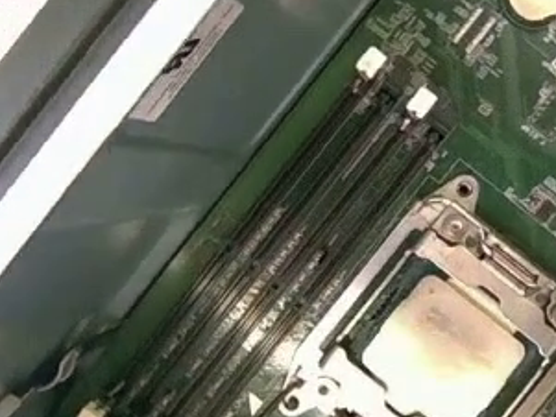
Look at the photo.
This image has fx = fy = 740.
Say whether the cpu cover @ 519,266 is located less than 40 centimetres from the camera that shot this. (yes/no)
yes
